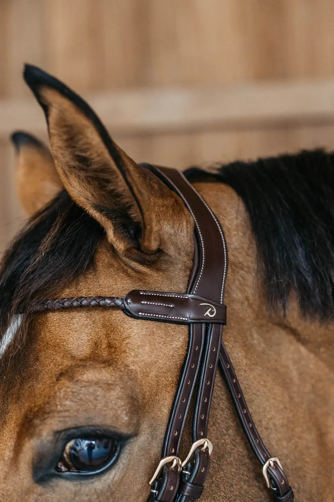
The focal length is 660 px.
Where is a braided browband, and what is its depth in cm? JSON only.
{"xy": [78, 303], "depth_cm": 48.2}
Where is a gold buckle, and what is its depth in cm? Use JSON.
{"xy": [164, 463], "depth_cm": 46.7}
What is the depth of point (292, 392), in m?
0.530
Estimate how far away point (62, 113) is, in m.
0.432
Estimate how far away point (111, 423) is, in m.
0.454
